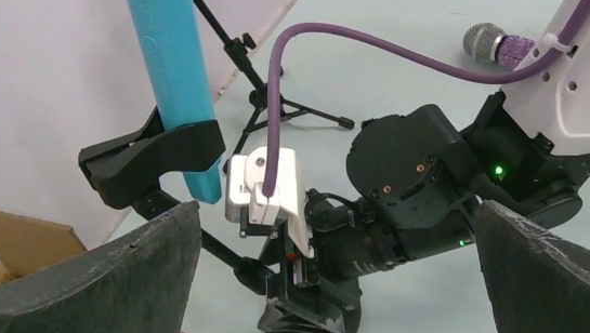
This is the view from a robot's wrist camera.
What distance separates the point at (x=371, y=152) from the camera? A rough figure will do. 28 cm or so.
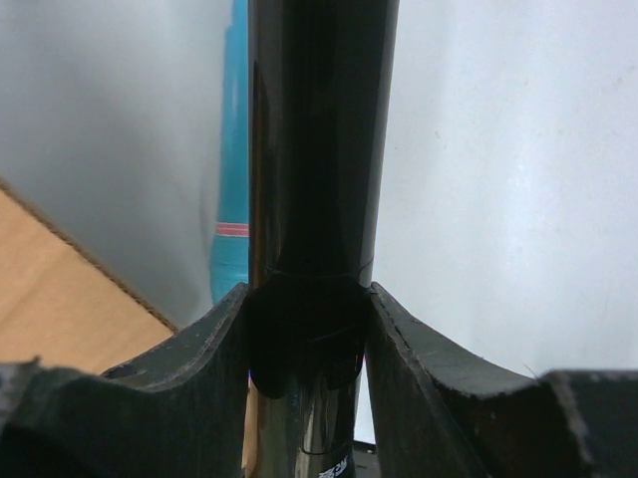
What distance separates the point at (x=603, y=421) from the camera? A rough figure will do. 3 cm or so.
